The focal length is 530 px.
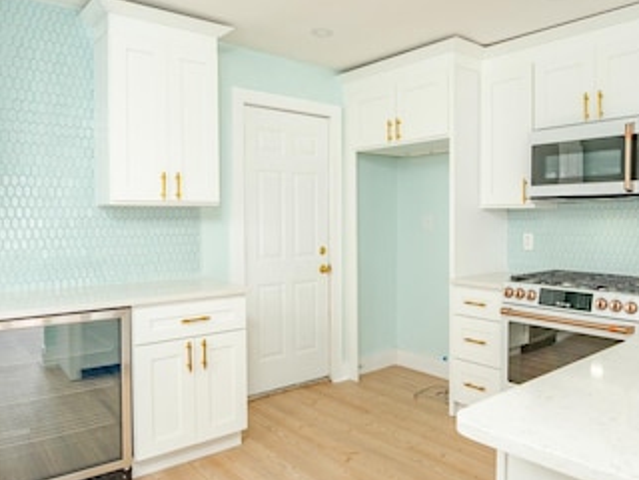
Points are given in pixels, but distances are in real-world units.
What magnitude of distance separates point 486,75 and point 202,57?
1.93m

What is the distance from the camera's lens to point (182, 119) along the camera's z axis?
315 centimetres

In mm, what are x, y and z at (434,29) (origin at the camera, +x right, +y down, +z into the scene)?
(748, -1355, 3326)

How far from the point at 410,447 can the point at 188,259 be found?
185cm

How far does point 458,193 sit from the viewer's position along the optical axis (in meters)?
3.55

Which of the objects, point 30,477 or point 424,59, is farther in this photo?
point 424,59

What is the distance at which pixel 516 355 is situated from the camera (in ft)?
10.6

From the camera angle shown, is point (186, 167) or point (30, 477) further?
point (186, 167)

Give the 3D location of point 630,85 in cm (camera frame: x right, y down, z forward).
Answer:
(178, -89, 290)

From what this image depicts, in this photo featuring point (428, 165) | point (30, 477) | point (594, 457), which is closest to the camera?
point (594, 457)

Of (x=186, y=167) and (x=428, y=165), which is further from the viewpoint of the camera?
(x=428, y=165)

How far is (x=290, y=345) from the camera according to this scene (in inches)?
163

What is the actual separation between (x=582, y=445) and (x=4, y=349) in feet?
7.81

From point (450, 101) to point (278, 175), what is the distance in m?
1.38

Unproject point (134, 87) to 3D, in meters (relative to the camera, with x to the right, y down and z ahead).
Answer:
(-1.02, -0.86, 3.02)

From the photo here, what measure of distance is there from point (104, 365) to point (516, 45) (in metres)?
3.13

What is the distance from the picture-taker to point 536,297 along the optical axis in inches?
120

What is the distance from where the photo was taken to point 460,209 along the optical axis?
3573 millimetres

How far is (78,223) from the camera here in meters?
3.17

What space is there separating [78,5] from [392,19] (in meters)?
1.82

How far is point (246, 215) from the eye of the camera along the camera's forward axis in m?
3.91

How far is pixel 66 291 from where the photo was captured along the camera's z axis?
3.07m

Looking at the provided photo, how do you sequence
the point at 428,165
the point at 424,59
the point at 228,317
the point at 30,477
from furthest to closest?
the point at 428,165, the point at 424,59, the point at 228,317, the point at 30,477
